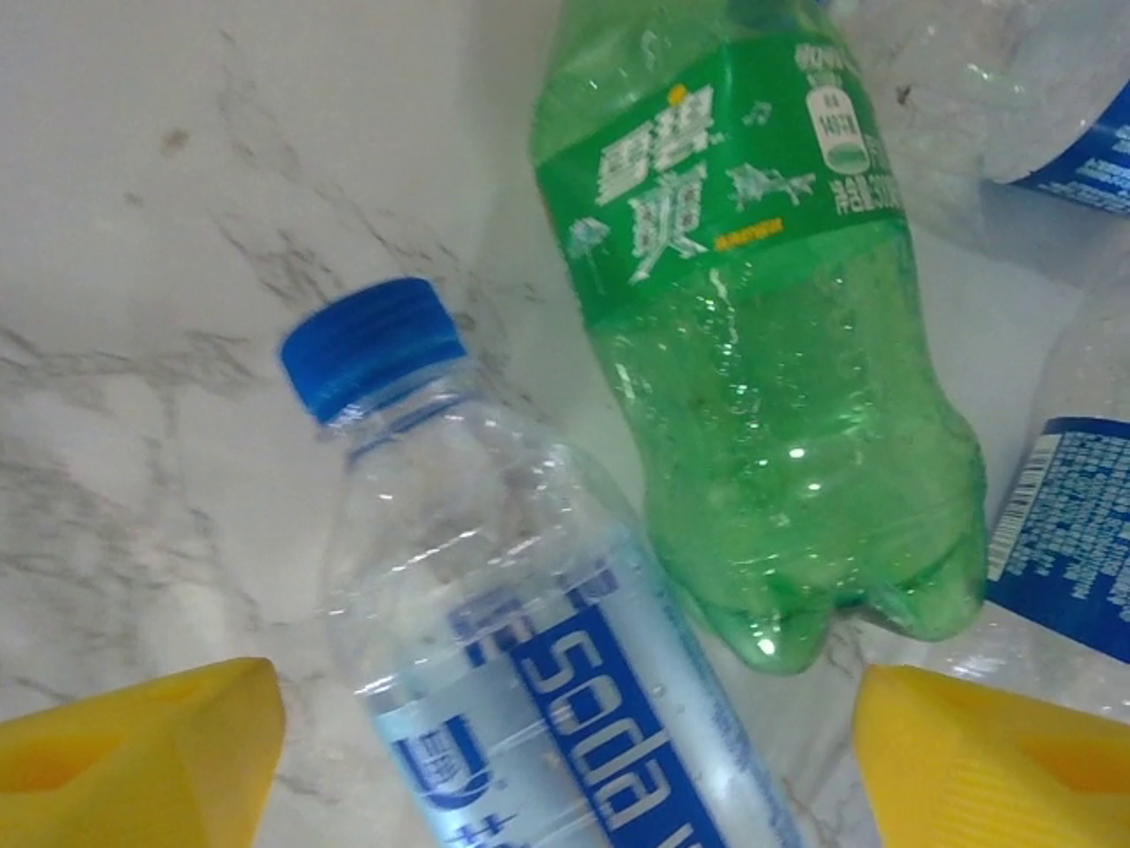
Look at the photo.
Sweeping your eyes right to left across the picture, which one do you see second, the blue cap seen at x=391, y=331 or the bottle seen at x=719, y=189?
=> the blue cap
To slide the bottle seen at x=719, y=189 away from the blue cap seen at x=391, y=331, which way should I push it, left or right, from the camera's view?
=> right
